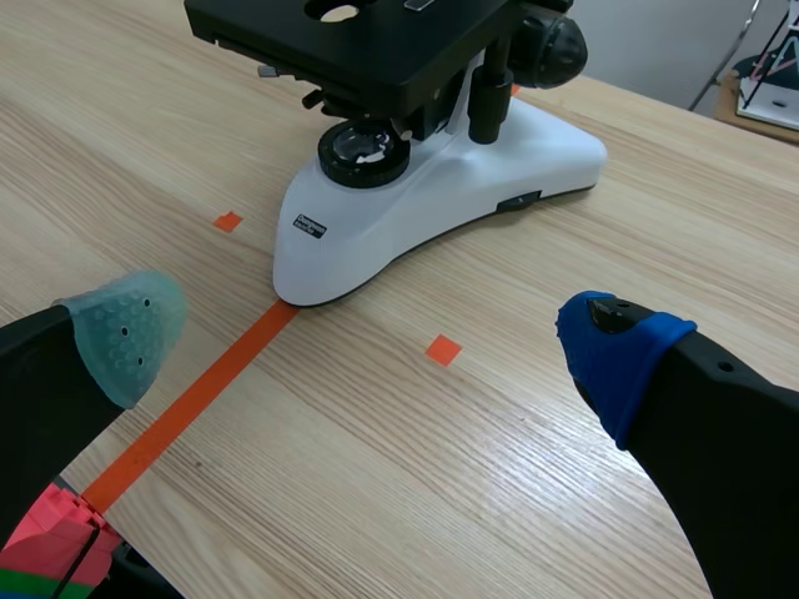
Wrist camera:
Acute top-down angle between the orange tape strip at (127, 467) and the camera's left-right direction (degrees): 55 deg
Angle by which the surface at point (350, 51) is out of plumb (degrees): 89 deg
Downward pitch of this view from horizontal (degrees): 55 deg
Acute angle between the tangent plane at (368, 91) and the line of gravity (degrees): 5 deg
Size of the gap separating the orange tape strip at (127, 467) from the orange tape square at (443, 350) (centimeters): 10.0 cm
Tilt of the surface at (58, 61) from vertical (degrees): 90 deg
